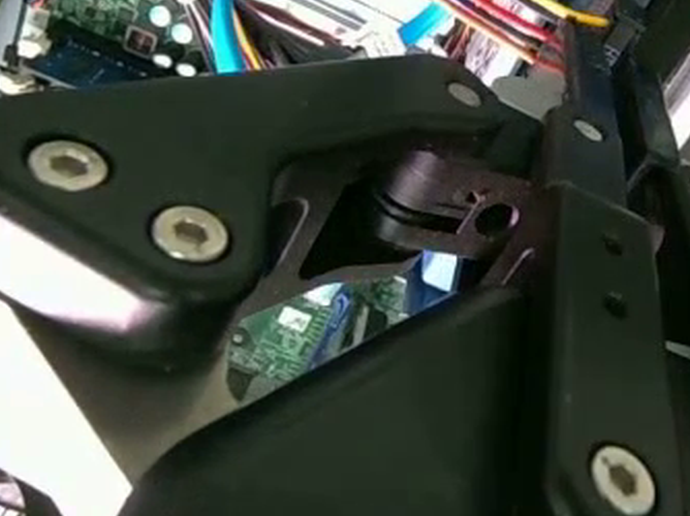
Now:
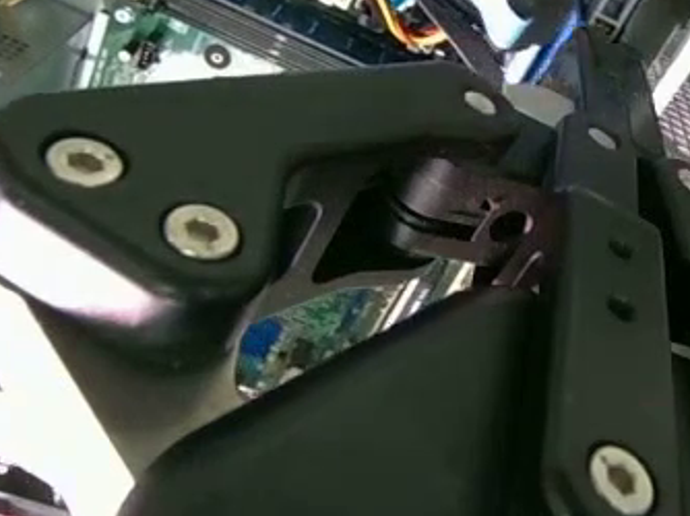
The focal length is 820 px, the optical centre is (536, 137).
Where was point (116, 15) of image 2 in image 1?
hidden
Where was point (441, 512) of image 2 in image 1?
on the gripper
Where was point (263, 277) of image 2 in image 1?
on the gripper
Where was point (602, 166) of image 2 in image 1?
on the gripper
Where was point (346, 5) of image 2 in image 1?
hidden
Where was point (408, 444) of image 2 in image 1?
on the gripper
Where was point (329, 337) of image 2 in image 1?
hidden
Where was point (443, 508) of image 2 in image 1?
on the gripper
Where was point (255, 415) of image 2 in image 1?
on the gripper
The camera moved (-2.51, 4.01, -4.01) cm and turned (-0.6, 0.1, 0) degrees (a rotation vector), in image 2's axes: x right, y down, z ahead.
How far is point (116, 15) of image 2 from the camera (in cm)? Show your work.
Match in image 1: hidden, so can't triangulate
Estimated depth ~ 36.3 cm
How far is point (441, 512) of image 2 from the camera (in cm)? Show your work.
Match in image 1: it moves with the camera, so can't triangulate
Estimated depth ~ 6.3 cm
